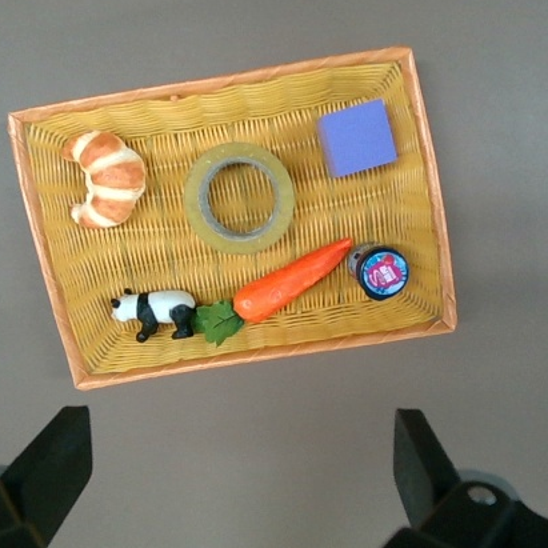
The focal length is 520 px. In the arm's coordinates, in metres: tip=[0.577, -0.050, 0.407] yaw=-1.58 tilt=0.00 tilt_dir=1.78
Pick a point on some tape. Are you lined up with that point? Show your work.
Tape: pixel (227, 155)
Going straight down, the gripper lands at: (266, 268)
Gap right in the image ≈ -0.035 m
Gap up in the image ≈ 0.120 m
Image right, in the arm's axes = (cos(yaw), sin(yaw)) = (cos(-1.58), sin(-1.58)) = (-0.009, -1.000)
Image up, in the arm's axes = (-sin(yaw), cos(yaw)) = (1.000, -0.009)
Move = gap right × image right + gap up × image up = -0.035 × (-0.009, -1.000) + 0.120 × (1.000, -0.009) = (0.120, 0.034) m
Target = tip + move = (0.577, -0.050) + (0.120, 0.034) = (0.697, -0.016) m
Distance to move = √(0.120² + 0.034²) = 0.125 m
Lined up (within 0.02 m)? 0.125 ≥ 0.02, so no
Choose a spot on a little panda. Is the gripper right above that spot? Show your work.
Little panda: pixel (168, 306)
Going straight down, the gripper lands at: (266, 268)
Gap right in the image ≈ -0.102 m
Gap up in the image ≈ -0.034 m
Image right, in the arm's axes = (cos(yaw), sin(yaw)) = (cos(-1.58), sin(-1.58)) = (-0.009, -1.000)
Image up, in the arm's axes = (-sin(yaw), cos(yaw)) = (1.000, -0.009)
Move = gap right × image right + gap up × image up = -0.102 × (-0.009, -1.000) + (-0.034) × (1.000, -0.009) = (-0.033, 0.102) m
Target = tip + move = (0.577, -0.050) + (-0.033, 0.102) = (0.544, 0.052) m
Distance to move = √((-0.033)² + 0.102²) = 0.107 m
Lined up (within 0.02 m)? 0.107 ≥ 0.02, so no
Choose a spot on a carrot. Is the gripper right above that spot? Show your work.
Carrot: pixel (278, 288)
Going straight down, the gripper lands at: (266, 268)
Gap right in the image ≈ 0.012 m
Gap up in the image ≈ -0.017 m
Image right, in the arm's axes = (cos(yaw), sin(yaw)) = (cos(-1.58), sin(-1.58)) = (-0.009, -1.000)
Image up, in the arm's axes = (-sin(yaw), cos(yaw)) = (1.000, -0.009)
Move = gap right × image right + gap up × image up = 0.012 × (-0.009, -1.000) + (-0.017) × (1.000, -0.009) = (-0.017, -0.012) m
Target = tip + move = (0.577, -0.050) + (-0.017, -0.012) = (0.560, -0.062) m
Distance to move = √((-0.017)² + (-0.012)²) = 0.021 m
Lined up (within 0.02 m)? 0.021 ≥ 0.02, so no
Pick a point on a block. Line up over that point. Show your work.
Block: pixel (358, 142)
Going straight down, the gripper lands at: (266, 268)
Gap right in the image ≈ 0.091 m
Gap up in the image ≈ 0.129 m
Image right, in the arm's axes = (cos(yaw), sin(yaw)) = (cos(-1.58), sin(-1.58)) = (-0.009, -1.000)
Image up, in the arm's axes = (-sin(yaw), cos(yaw)) = (1.000, -0.009)
Move = gap right × image right + gap up × image up = 0.091 × (-0.009, -1.000) + 0.129 × (1.000, -0.009) = (0.128, -0.092) m
Target = tip + move = (0.577, -0.050) + (0.128, -0.092) = (0.705, -0.142) m
Distance to move = √(0.128² + (-0.092)²) = 0.158 m
Already lined up (within 0.02 m)? 0.158 ≥ 0.02, so no
